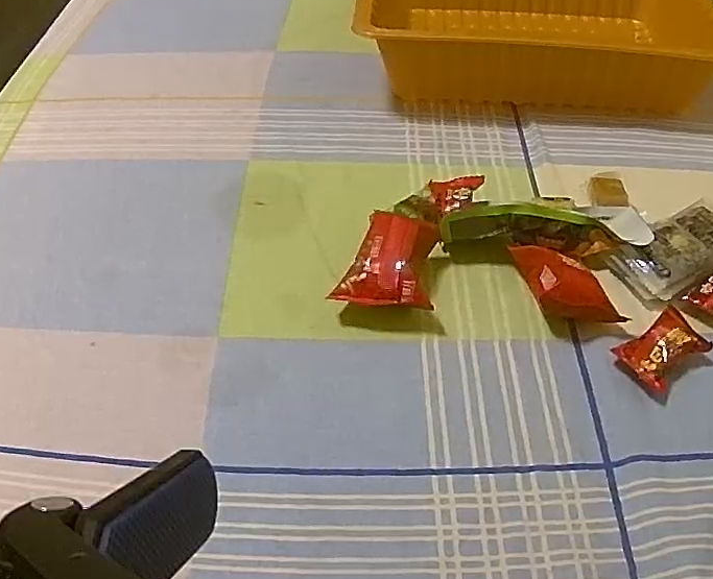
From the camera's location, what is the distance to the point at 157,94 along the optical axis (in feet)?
1.775

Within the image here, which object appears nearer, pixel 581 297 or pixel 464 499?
pixel 464 499

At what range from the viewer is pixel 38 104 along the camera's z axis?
535mm

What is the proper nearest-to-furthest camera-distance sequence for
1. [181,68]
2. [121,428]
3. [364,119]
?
1. [121,428]
2. [364,119]
3. [181,68]

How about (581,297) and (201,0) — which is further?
(201,0)

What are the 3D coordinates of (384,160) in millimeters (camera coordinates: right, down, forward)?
(17, -81, 485)

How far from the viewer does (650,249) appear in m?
0.388

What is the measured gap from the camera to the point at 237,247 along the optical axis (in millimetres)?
424

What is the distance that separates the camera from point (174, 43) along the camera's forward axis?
59.8cm

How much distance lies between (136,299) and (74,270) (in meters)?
0.047

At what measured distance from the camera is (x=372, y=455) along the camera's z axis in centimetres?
32.9

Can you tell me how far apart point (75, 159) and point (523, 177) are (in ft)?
0.951

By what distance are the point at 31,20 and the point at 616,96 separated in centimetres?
84.1

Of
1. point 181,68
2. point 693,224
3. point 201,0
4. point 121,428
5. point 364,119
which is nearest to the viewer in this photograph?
point 121,428

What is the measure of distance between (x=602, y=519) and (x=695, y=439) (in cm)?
6.4

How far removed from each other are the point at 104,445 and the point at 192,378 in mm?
54

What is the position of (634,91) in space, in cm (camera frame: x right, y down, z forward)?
(19.0, -13.8, 50.4)

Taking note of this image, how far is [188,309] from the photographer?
0.391m

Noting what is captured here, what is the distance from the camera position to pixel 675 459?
31.8 centimetres

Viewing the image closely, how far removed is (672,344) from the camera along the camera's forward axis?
1.133ft

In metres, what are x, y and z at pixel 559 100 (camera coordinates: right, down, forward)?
(0.140, -0.133, 0.521)

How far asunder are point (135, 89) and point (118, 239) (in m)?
0.171
